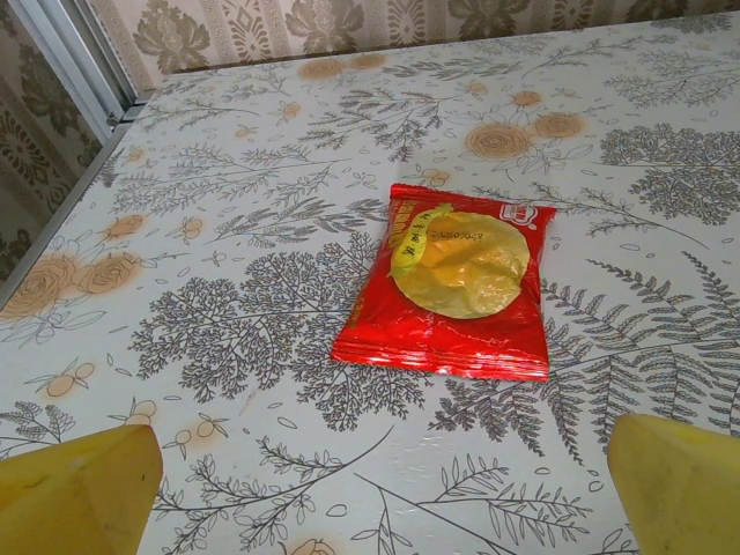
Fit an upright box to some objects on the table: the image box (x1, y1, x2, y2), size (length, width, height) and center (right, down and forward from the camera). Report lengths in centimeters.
red snack packet: [331, 184, 556, 380]; [10.1, 8.2, 2.0]; [3.8, -0.4, 20.5] cm

